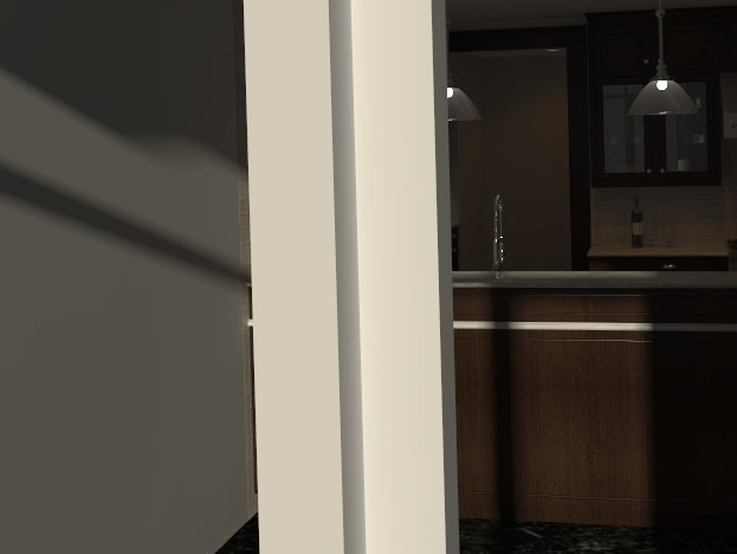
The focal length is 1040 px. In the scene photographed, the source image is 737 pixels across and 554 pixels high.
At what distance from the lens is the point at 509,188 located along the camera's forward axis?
11371 mm

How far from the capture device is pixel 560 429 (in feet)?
15.2

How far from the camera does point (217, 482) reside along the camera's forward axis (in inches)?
182

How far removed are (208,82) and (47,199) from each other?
4.32ft

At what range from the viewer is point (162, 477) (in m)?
4.13

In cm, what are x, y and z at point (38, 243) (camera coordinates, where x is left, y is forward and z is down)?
(101, 327, -11)

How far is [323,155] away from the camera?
2.44ft

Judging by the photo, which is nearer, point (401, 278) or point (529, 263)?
point (401, 278)

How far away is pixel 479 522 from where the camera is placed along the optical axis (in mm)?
4821

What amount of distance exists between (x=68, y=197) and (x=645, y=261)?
4.64 m

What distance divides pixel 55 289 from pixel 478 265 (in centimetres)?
799

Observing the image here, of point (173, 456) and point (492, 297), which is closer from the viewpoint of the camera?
point (173, 456)

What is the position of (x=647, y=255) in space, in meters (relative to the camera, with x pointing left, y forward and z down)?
(-1.90, 7.04, -0.14)

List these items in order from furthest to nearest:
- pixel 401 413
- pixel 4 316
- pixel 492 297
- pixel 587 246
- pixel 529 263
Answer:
pixel 529 263 > pixel 587 246 > pixel 492 297 > pixel 4 316 > pixel 401 413

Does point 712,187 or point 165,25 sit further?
point 712,187

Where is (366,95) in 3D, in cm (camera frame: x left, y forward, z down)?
(0, 80, -14)

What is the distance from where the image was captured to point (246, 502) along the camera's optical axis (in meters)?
4.97

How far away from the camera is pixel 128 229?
3.81 m

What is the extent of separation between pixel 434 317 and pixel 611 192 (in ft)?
23.3

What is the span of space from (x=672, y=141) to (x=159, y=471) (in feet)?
15.0

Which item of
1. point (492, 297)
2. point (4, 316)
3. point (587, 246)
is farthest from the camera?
point (587, 246)

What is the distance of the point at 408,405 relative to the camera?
821 millimetres

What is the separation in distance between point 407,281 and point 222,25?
3987 millimetres
